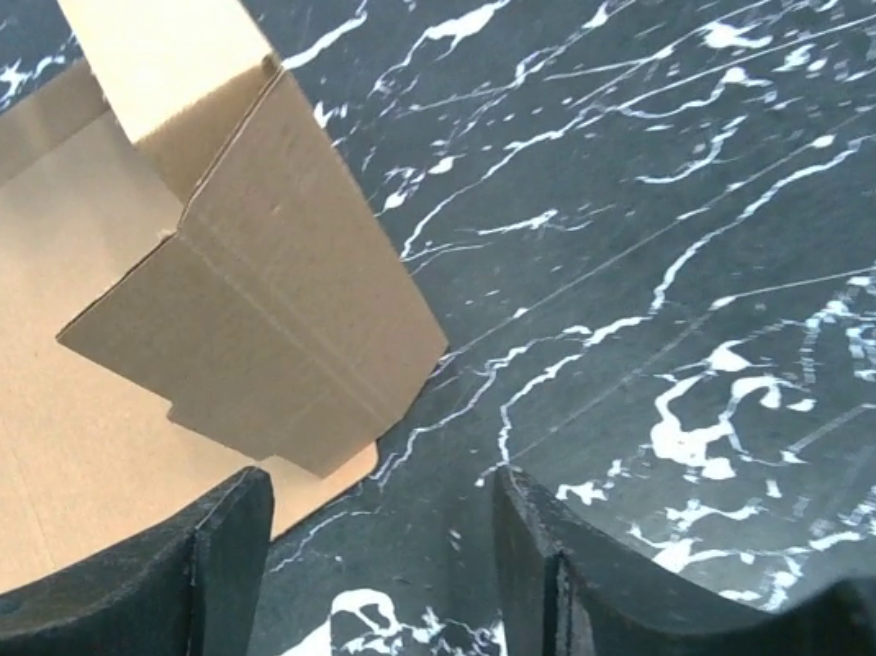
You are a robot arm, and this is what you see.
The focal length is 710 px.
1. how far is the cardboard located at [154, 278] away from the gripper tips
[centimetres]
about 5.9cm
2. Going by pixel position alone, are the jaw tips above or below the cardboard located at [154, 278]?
below
